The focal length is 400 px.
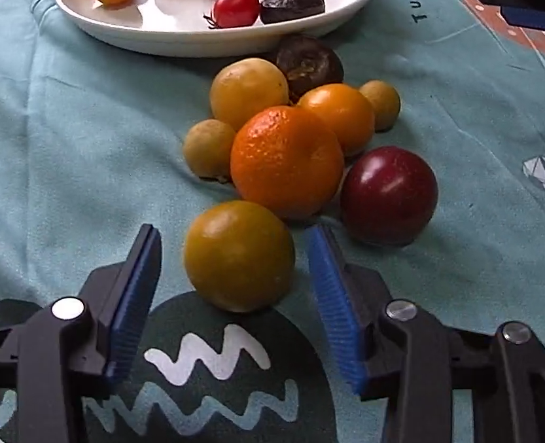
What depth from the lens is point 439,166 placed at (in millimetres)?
192

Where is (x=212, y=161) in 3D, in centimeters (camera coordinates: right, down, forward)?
(-2.6, -2.6, 17.1)

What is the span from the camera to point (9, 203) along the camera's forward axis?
161 millimetres

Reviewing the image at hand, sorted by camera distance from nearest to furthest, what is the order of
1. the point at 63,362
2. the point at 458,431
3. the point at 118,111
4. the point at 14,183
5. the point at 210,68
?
the point at 63,362
the point at 458,431
the point at 14,183
the point at 118,111
the point at 210,68

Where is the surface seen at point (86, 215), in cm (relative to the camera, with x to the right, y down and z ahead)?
(-8.1, 0.0, 16.4)

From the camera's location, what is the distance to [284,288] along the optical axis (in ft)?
0.468

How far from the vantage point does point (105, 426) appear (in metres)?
0.114

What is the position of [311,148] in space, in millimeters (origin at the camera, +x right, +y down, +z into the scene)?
(15, -27, 150)

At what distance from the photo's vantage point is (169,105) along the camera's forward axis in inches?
8.12

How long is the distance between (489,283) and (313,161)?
0.309 ft

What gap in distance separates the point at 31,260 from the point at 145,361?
66 millimetres

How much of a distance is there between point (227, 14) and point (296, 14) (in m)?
0.044

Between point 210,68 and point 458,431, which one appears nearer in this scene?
point 458,431

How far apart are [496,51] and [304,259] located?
228 mm

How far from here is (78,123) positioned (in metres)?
0.193

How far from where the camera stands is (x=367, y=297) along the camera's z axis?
0.293 feet

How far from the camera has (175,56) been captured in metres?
0.217

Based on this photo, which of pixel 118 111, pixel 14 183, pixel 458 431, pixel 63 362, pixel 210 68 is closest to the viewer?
pixel 63 362

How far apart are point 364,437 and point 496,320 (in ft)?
0.234

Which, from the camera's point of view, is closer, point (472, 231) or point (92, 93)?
point (472, 231)

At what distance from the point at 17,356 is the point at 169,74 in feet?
0.627

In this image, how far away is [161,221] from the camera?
0.167m

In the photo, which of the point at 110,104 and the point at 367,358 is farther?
the point at 110,104
